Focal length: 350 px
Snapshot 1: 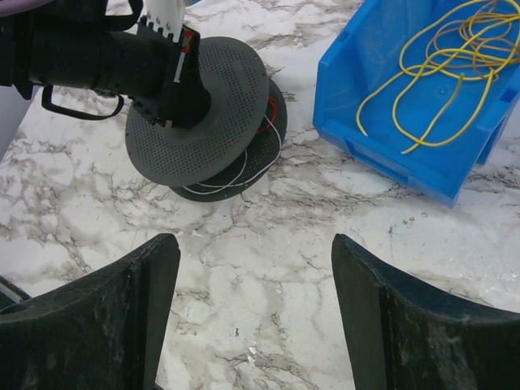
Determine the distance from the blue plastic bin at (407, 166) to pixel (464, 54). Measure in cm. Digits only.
16.5
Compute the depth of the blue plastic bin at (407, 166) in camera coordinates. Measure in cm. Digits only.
30.8
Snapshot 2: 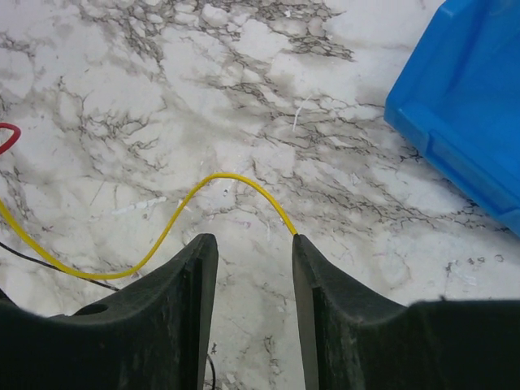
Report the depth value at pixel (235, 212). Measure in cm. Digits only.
31.8
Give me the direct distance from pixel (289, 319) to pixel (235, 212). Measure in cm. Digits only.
10.2
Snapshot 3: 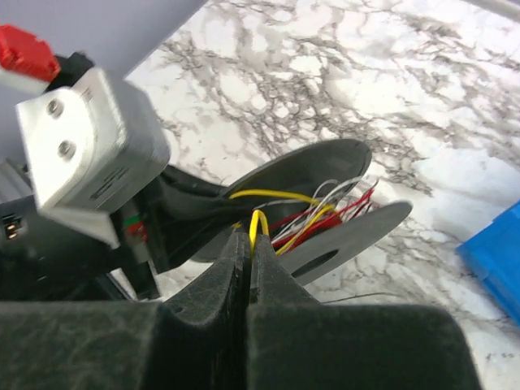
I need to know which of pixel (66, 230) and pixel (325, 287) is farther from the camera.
pixel (325, 287)
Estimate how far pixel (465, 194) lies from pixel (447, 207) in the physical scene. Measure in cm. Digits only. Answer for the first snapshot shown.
2.0
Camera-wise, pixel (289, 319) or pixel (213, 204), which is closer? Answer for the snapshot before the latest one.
pixel (289, 319)
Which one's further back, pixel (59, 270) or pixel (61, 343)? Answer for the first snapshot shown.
pixel (59, 270)
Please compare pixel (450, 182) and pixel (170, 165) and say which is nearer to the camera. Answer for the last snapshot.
pixel (170, 165)
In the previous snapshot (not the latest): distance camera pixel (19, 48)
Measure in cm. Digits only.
46.0
